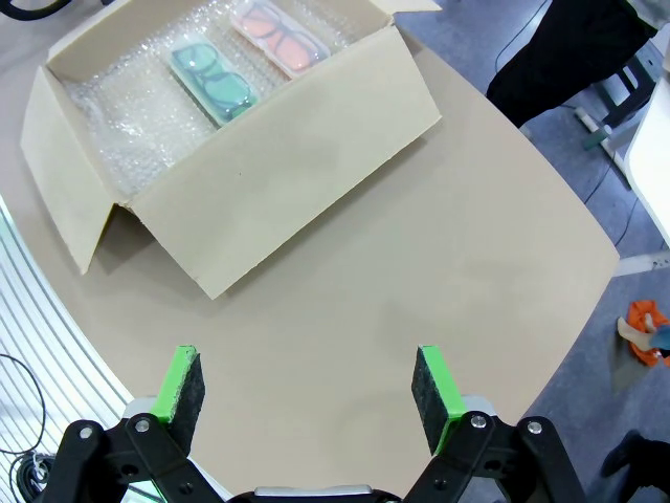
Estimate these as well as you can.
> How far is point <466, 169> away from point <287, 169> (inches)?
Close to 9.2 in.
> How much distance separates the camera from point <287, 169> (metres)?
About 0.368 m from the camera.
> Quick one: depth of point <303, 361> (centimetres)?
Around 40.5 cm.
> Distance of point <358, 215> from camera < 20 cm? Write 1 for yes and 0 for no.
0
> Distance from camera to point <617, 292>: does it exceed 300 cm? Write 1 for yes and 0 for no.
0
